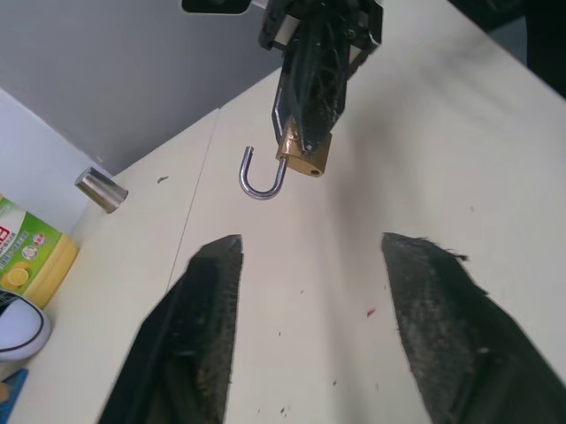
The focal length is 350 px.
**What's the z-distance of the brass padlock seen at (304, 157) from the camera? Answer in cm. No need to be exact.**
Roughly 16 cm.

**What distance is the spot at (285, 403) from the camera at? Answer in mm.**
Roughly 222 mm.

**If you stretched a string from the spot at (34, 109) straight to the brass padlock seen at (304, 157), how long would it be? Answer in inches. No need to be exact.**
Roughly 33 in.

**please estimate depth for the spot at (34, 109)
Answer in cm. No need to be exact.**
Roughly 75 cm.

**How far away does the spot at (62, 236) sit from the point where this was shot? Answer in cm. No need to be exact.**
Roughly 62 cm.

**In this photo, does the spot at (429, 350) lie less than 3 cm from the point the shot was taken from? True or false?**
False.

